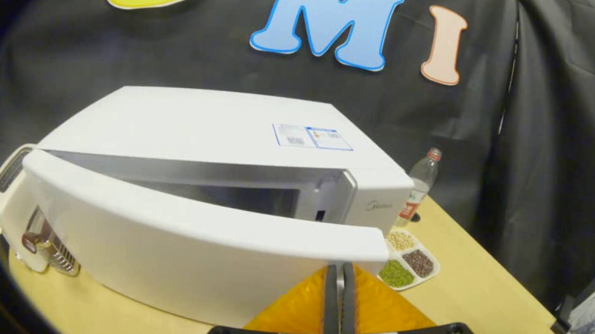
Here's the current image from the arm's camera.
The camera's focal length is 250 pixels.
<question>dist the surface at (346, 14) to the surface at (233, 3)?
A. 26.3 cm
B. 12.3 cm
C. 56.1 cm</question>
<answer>A</answer>
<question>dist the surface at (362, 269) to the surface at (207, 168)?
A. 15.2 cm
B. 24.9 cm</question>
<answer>A</answer>
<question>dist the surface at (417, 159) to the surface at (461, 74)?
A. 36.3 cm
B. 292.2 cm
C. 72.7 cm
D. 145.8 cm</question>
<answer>A</answer>
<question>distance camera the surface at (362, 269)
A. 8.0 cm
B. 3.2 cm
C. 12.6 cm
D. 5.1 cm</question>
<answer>C</answer>
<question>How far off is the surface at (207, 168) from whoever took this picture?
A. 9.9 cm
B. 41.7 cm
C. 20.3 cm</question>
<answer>C</answer>
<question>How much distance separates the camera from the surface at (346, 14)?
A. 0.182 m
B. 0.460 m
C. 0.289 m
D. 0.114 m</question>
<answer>B</answer>
